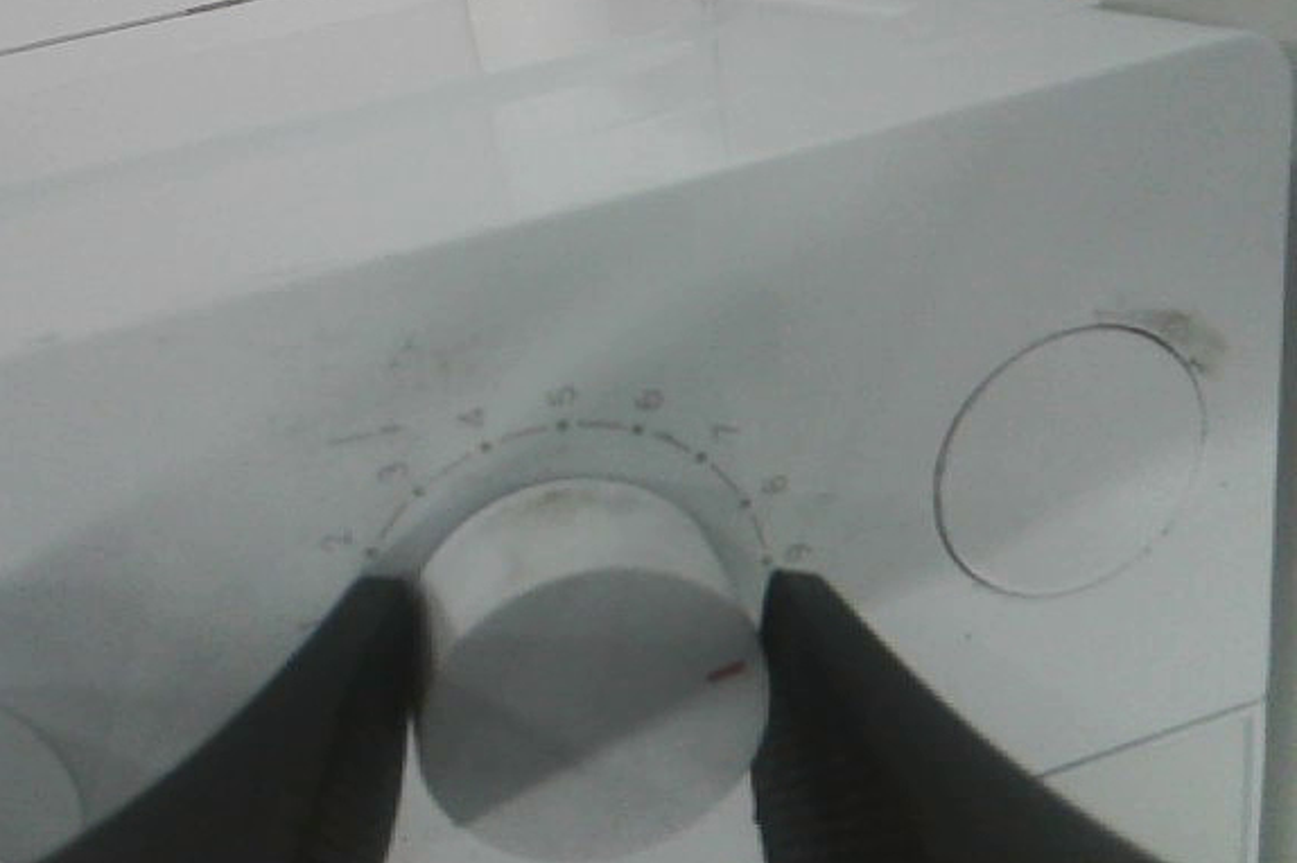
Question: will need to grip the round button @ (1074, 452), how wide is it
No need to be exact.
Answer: Roughly 4 cm.

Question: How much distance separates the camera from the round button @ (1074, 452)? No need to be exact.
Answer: It's roughly 14 cm from the lens.

